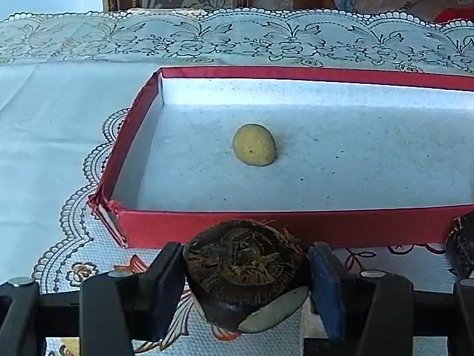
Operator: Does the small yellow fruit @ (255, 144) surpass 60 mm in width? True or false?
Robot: False.
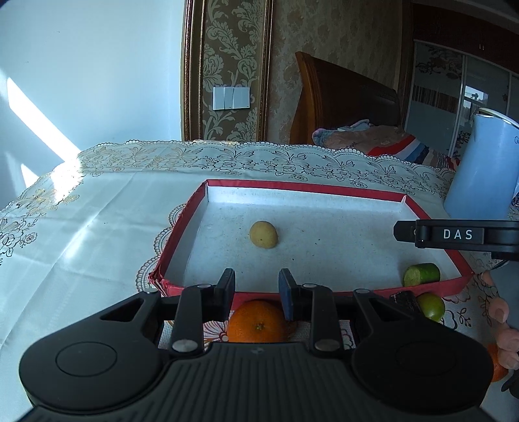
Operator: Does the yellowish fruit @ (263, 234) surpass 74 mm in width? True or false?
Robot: False.
